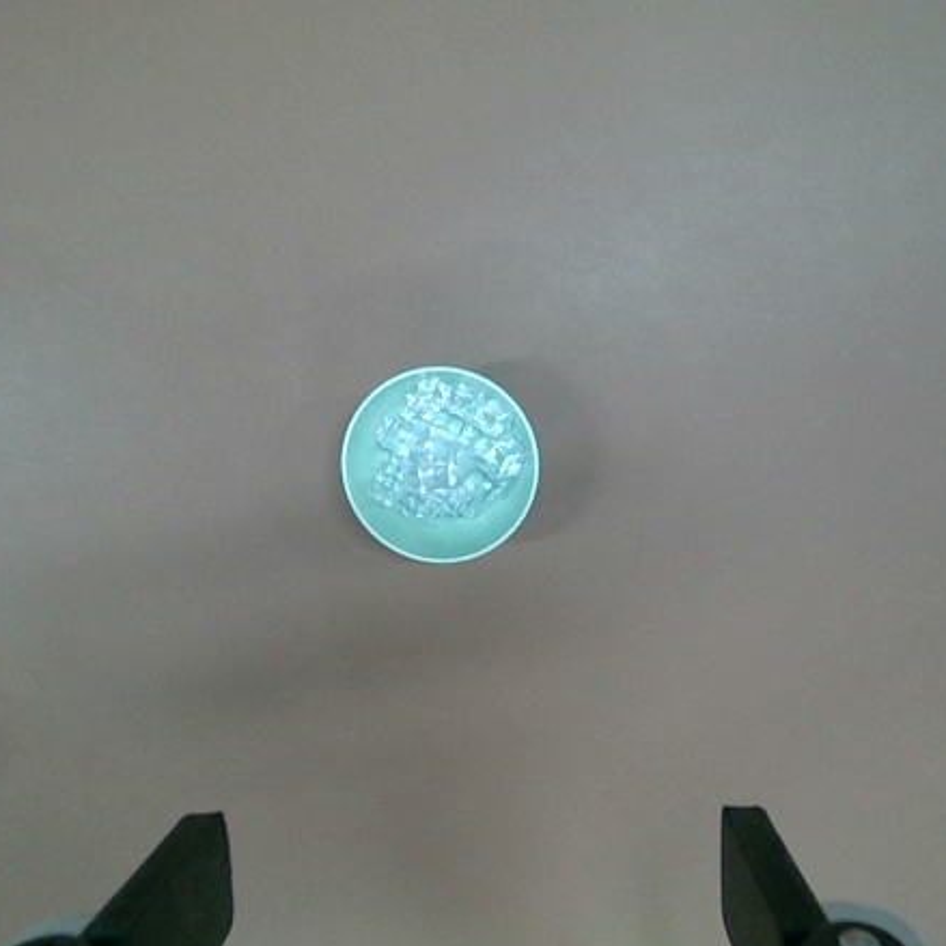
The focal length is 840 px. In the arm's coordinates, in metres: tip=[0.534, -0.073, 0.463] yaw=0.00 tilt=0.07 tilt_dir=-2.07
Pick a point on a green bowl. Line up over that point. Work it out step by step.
Green bowl: at (455, 539)
Going straight down, the gripper lands at: (530, 498)
Gap right in the image ≈ -0.054 m
Gap up in the image ≈ -0.032 m
Image right, in the arm's axes = (cos(yaw), sin(yaw)) = (cos(0.00), sin(0.00)) = (1.000, 0.000)
Image up, in the arm's axes = (-sin(yaw), cos(yaw)) = (0.000, 1.000)
Move = gap right · image right + gap up · image up = -0.054 · (1.000, 0.000) + (-0.032) · (0.000, 1.000) = (-0.054, -0.032) m
Goal = tip + move = (0.534, -0.073) + (-0.054, -0.032) = (0.480, -0.105) m
Distance to move = √((-0.054)² + (-0.032)²) = 0.063 m
Lined up already (within 0.02 m)? 0.063 ≥ 0.02, so no
